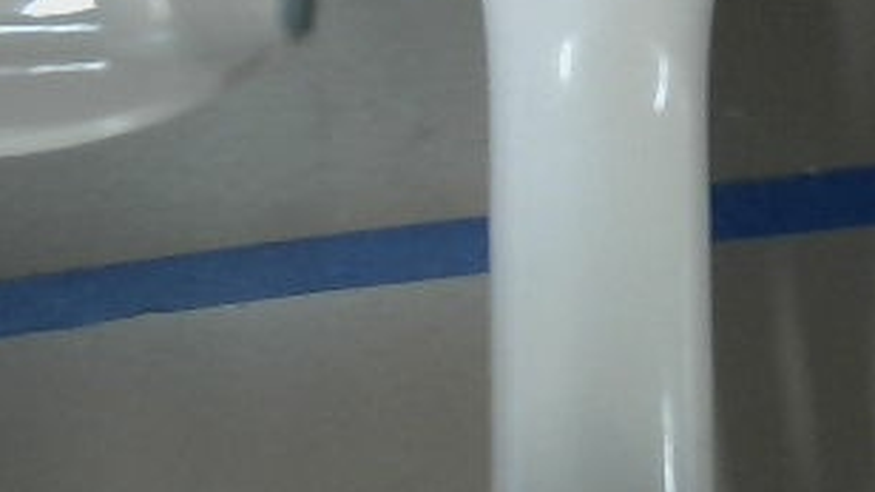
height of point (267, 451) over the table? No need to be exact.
0 inches
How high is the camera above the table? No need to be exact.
8 inches
